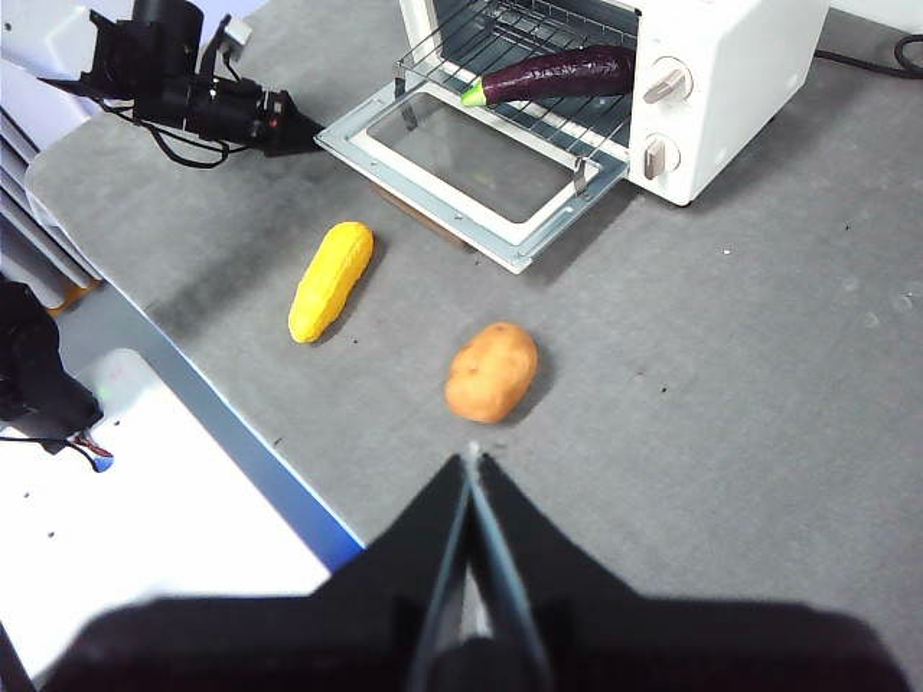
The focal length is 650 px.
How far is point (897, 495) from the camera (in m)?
0.466
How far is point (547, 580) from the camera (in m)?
0.083
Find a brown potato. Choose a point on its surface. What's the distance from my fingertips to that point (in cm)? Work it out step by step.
Where the fingertips would meet: pixel (472, 469), depth ≈ 13.4 cm
Brown potato: pixel (491, 372), depth ≈ 50.3 cm
Forward = object depth - fingertip depth = 50.3 - 13.4 = 36.9 cm
Right of the fingertips ≈ 1.4 cm
Down from the fingertips ≈ -0.4 cm
Total distance = sqrt(forward^2 + right^2 + down^2) = sqrt(36.9^2 + 1.4^2 + (-0.4)^2) = 36.9 cm
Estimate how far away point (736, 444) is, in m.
0.500
